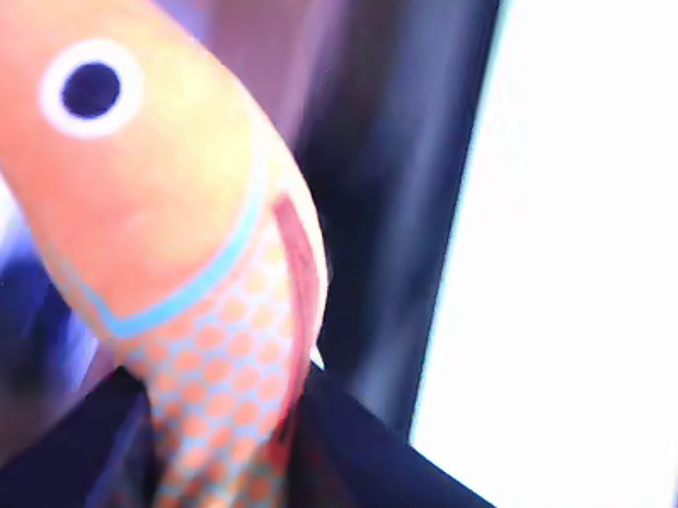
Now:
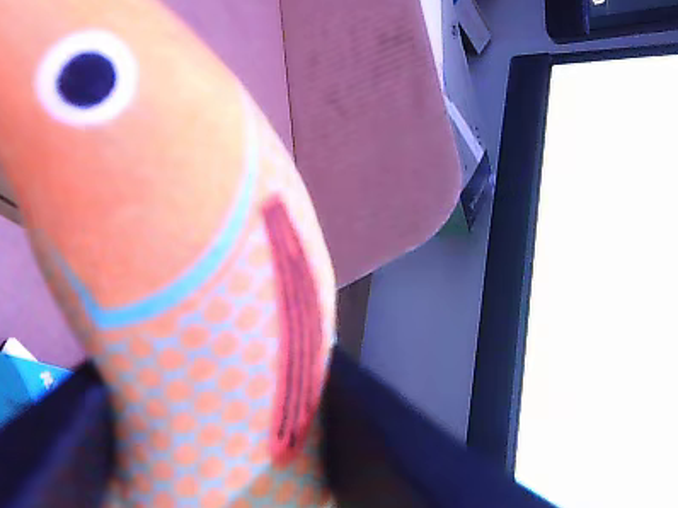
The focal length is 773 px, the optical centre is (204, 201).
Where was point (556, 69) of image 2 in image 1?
out of view
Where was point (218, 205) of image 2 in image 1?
moved
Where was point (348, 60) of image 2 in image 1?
out of view
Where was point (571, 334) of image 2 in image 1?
out of view
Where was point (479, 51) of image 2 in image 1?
out of view
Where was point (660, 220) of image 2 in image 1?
out of view
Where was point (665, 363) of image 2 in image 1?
out of view
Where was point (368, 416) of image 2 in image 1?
on the gripper
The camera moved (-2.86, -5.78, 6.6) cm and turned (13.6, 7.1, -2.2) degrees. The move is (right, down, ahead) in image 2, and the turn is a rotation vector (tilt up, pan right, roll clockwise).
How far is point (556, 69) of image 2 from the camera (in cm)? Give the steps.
Same point in image 1: out of view, so can't triangulate
Estimated depth ≈ 36.7 cm
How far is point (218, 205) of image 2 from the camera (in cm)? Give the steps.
Same point in image 1: it moved, so can't triangulate
Estimated depth ≈ 8.9 cm
